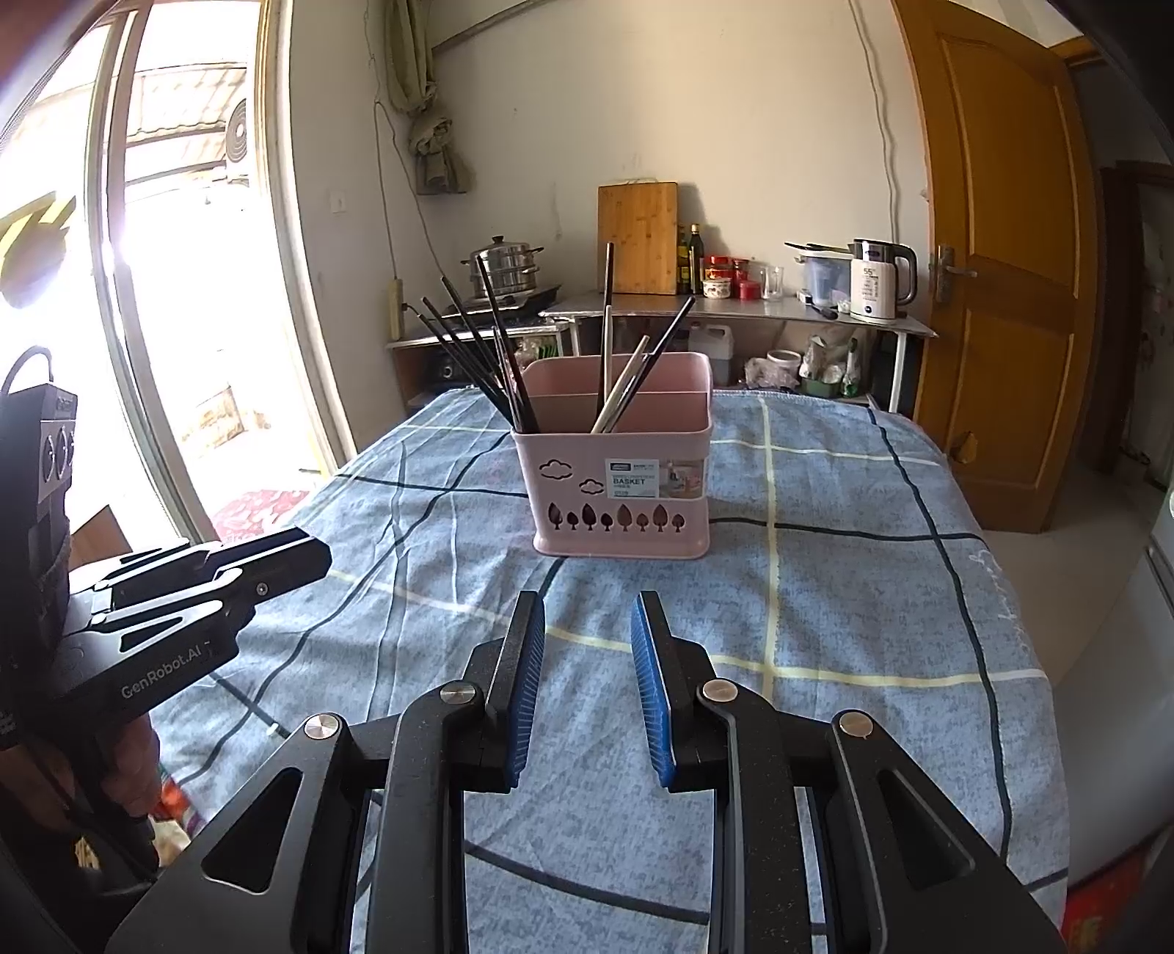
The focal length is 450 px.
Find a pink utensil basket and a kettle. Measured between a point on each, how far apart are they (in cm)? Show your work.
Pink utensil basket: at (625, 492), depth ≈ 33.7 cm
Kettle: at (874, 260), depth ≈ 92.8 cm
Gap in the image plane ≈ 99.4 cm
Depth gap = 92.8 - 33.7 = 59.1 cm
Total distance = √(gap in the image plane² + depth gap²) = √(99.4² + 59.1²) = 115.6 cm
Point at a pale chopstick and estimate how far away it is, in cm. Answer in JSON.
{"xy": [629, 372], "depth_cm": 28.3}
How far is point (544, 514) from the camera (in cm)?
36.6
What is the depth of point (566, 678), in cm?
26.8
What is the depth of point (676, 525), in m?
0.346
